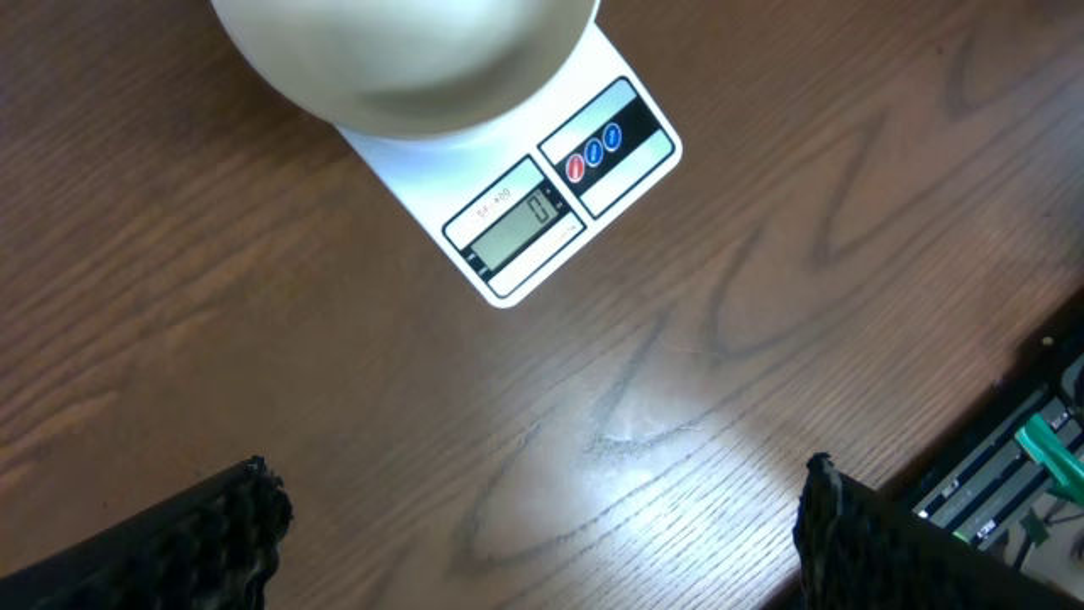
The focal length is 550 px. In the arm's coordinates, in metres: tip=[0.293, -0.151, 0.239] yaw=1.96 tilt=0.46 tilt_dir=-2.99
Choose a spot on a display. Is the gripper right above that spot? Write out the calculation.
Display: pixel (532, 214)
Where the gripper would land: (499, 356)
Offset right in the image: about 0.017 m
Offset up in the image: about 0.085 m
Image right, in the arm's axes = (cos(yaw), sin(yaw)) = (cos(1.96), sin(1.96)) = (-0.379, 0.925)
Image up, in the arm's axes = (-sin(yaw), cos(yaw)) = (-0.925, -0.379)
Move = offset right * image right + offset up * image up = 0.017 * (-0.379, 0.925) + 0.085 * (-0.925, -0.379) = (-0.085, -0.016) m
Goal = tip + move = (0.293, -0.151) + (-0.085, -0.016) = (0.208, -0.167) m
Length of the move = sqrt((-0.085)^2 + (-0.016)^2) = 0.086 m
Lined up (within 0.02 m)? 0.086 >= 0.02, so no
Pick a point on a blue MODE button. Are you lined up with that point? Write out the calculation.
Blue MODE button: pixel (612, 134)
Where the gripper would land: (499, 356)
Offset right in the image: about 0.064 m
Offset up in the image: about 0.133 m
Image right, in the arm's axes = (cos(yaw), sin(yaw)) = (cos(1.96), sin(1.96)) = (-0.379, 0.925)
Image up, in the arm's axes = (-sin(yaw), cos(yaw)) = (-0.925, -0.379)
Move = offset right * image right + offset up * image up = 0.064 * (-0.379, 0.925) + 0.133 * (-0.925, -0.379) = (-0.147, 0.009) m
Goal = tip + move = (0.293, -0.151) + (-0.147, 0.009) = (0.146, -0.142) m
Length of the move = sqrt((-0.147)^2 + 0.009^2) = 0.147 m
Lined up (within 0.02 m)? 0.147 >= 0.02, so no
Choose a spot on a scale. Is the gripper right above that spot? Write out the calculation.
Scale: pixel (514, 187)
Where the gripper would land: (499, 356)
Offset right in the image: about 0.006 m
Offset up in the image: about 0.100 m
Image right, in the arm's axes = (cos(yaw), sin(yaw)) = (cos(1.96), sin(1.96)) = (-0.379, 0.925)
Image up, in the arm's axes = (-sin(yaw), cos(yaw)) = (-0.925, -0.379)
Move = offset right * image right + offset up * image up = 0.006 * (-0.379, 0.925) + 0.100 * (-0.925, -0.379) = (-0.095, -0.032) m
Goal = tip + move = (0.293, -0.151) + (-0.095, -0.032) = (0.198, -0.183) m
Length of the move = sqrt((-0.095)^2 + (-0.032)^2) = 0.100 m
Lined up (within 0.02 m)? 0.100 >= 0.02, so no
